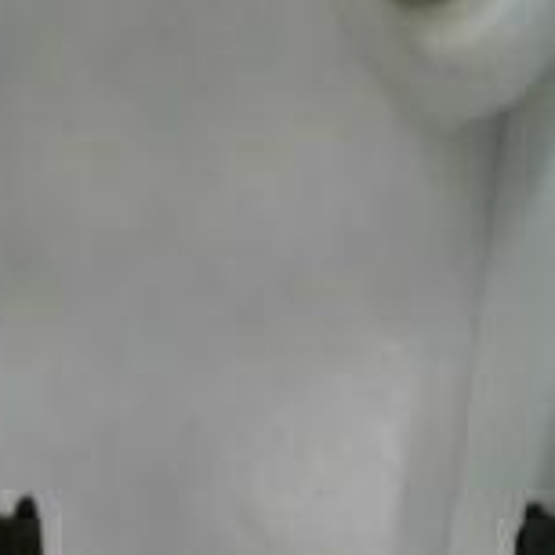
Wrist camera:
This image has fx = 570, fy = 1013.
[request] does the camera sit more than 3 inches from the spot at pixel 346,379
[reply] Yes
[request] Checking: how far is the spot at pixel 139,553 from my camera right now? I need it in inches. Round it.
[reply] 5
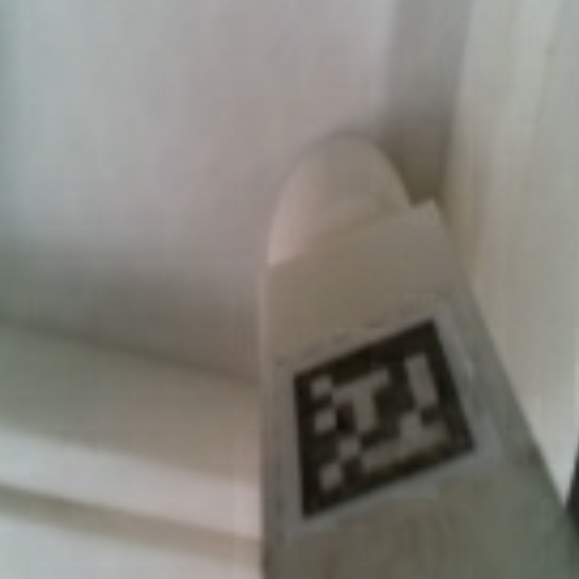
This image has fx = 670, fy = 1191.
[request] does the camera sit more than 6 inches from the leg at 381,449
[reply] No
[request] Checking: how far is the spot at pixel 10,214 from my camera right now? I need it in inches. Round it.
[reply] 6
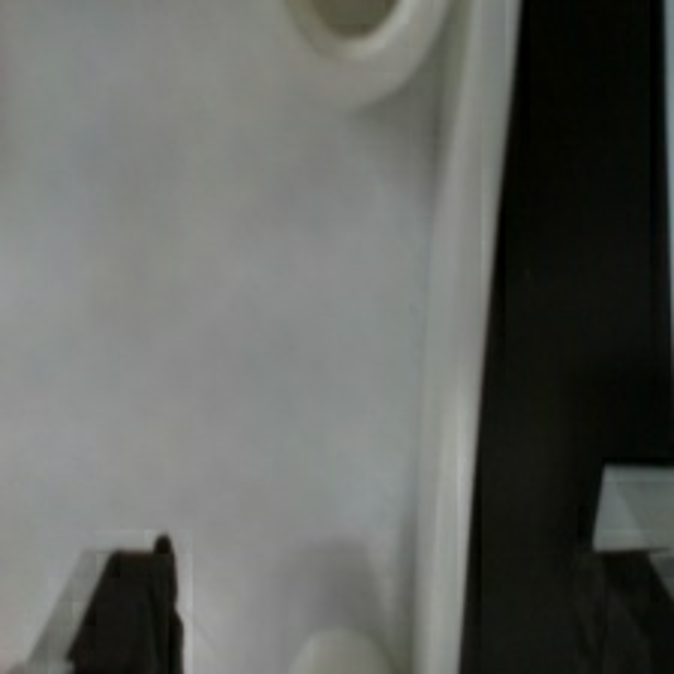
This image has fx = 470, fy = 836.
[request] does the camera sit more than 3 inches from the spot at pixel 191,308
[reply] Yes
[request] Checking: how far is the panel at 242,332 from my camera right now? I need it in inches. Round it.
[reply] 5
